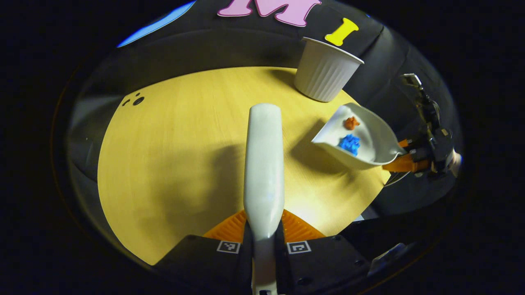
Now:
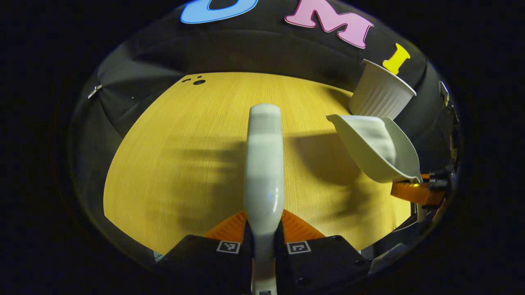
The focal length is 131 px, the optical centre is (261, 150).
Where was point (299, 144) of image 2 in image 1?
hidden
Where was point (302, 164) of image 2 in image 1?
hidden
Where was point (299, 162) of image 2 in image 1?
hidden
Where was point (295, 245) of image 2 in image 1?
on the gripper
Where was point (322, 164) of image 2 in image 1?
hidden
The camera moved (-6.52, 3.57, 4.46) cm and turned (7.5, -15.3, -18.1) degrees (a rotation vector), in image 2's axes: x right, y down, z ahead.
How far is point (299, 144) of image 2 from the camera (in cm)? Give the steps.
Same point in image 1: hidden, so can't triangulate
Depth ≈ 26.5 cm
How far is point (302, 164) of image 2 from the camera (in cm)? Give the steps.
Same point in image 1: hidden, so can't triangulate
Depth ≈ 23.6 cm
